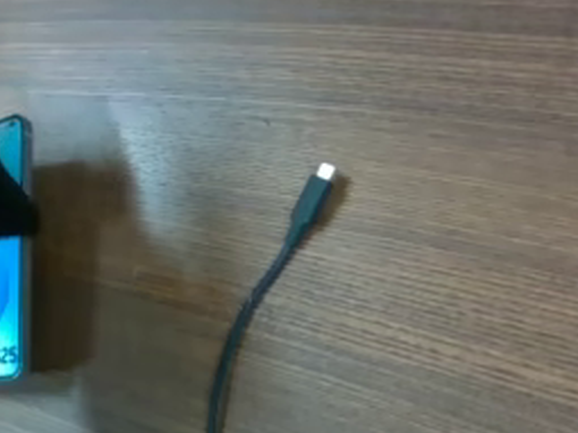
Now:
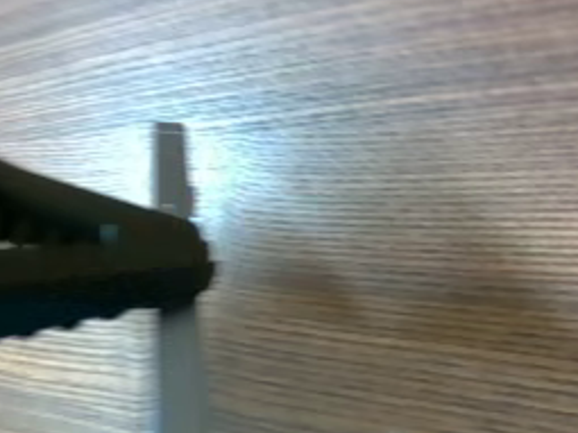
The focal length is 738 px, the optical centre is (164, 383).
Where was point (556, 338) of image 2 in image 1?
[217, 221]
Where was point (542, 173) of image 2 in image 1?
[225, 141]
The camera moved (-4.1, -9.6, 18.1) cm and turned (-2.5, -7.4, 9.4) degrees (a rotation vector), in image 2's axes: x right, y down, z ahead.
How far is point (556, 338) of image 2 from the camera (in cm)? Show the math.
In image 1: (217, 221)
Lens distortion: small
Without the rotation = (217, 221) rotated by (2.5, 7.4, -9.4) degrees = (284, 170)
Disparity in x = 284 − 556 = -272 px
Pixels from centre = 284 − 164 = 120 px
Depth = (focal length × move right − pixels from centre × move ahead) ÷ disparity = (738 × (-4.1) − 120 × 18.1) ÷ (-272) = (-3025.8 − 2172) ÷ (-272) = -5197.8 ÷ (-272) = 19.1 cm
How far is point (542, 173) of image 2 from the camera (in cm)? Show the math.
In image 1: (225, 141)
Lens distortion: small
Without the rotation = (225, 141) rotated by (2.5, 7.4, -9.4) degrees = (279, 86)
Disparity in x = 279 − 542 = -263 px
Pixels from centre = 279 − 164 = 115 px
Depth = (focal length × move right − pixels from centre × move ahead) ÷ disparity = (738 × (-4.1) − 115 × 18.1) ÷ (-263) = (-3025.8 − 2081.5) ÷ (-263) = -5107.3 ÷ (-263) = 19.4 cm
